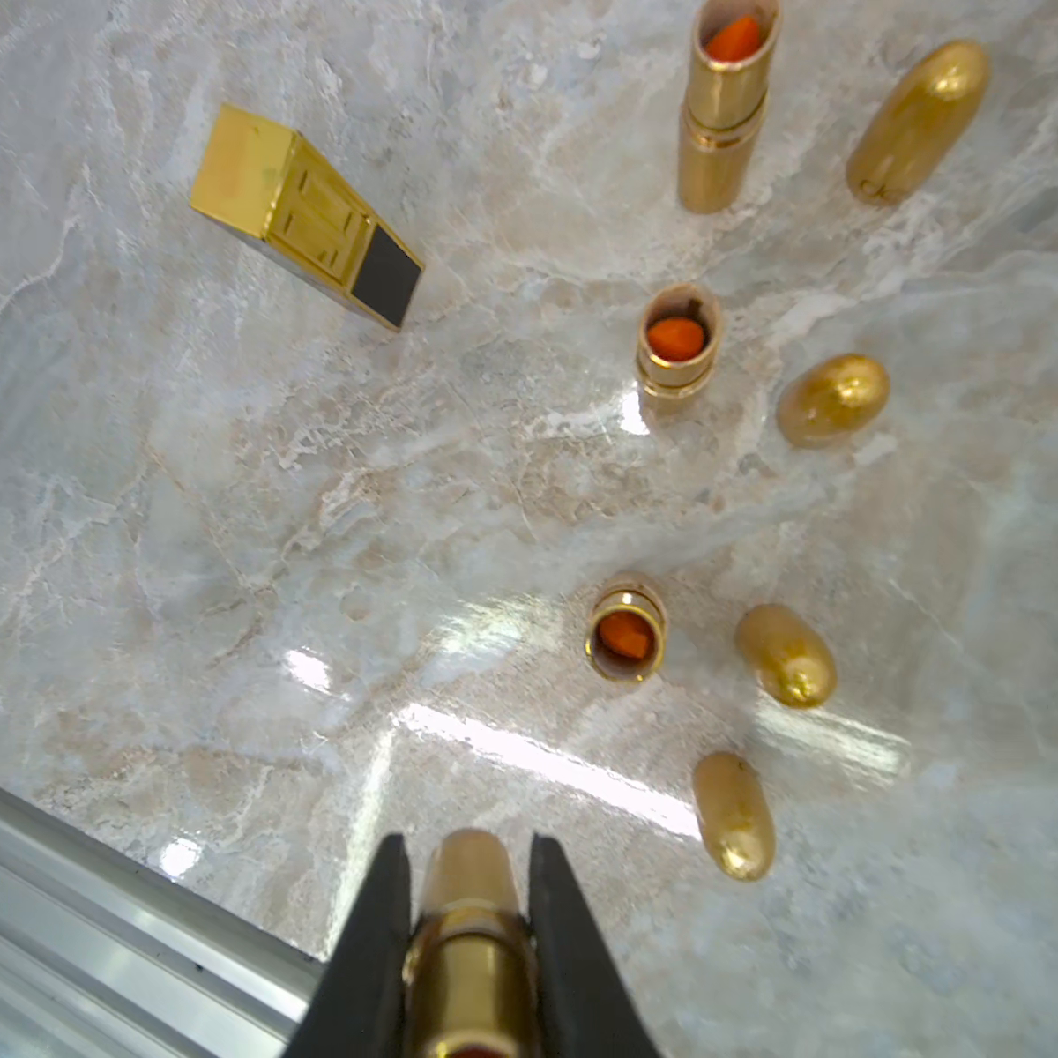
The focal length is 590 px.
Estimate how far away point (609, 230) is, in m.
0.18
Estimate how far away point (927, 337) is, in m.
0.16
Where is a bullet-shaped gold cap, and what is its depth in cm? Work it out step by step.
Location: (930, 108)
Edge pixels: (888, 98), (953, 145)
Size in the image = √((953 - 888)² + (145 - 98)²) = 80 px
True size ≈ 1.8 cm
Depth = focal length · true size / size in the image = 590 · 1.8 / 80 = 13.3 cm
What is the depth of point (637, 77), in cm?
17.8
